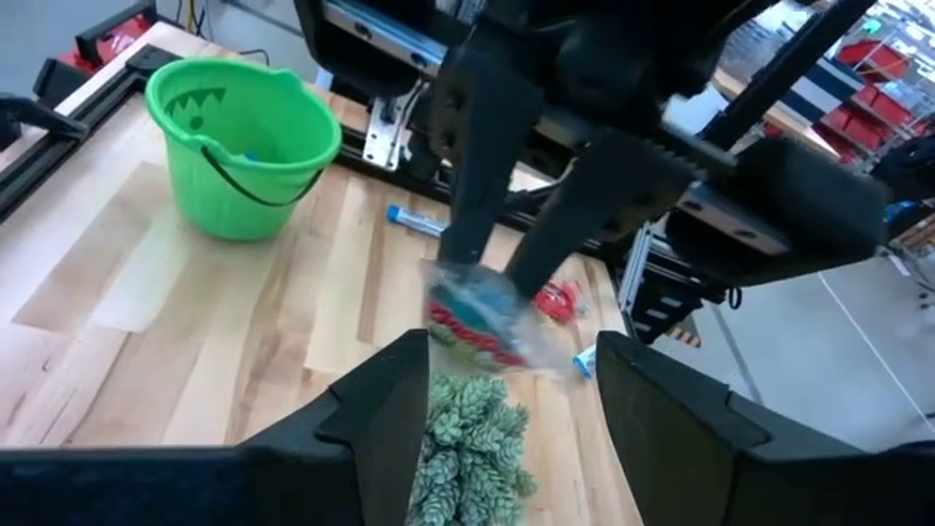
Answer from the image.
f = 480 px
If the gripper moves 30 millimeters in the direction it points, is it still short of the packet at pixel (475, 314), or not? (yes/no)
No.

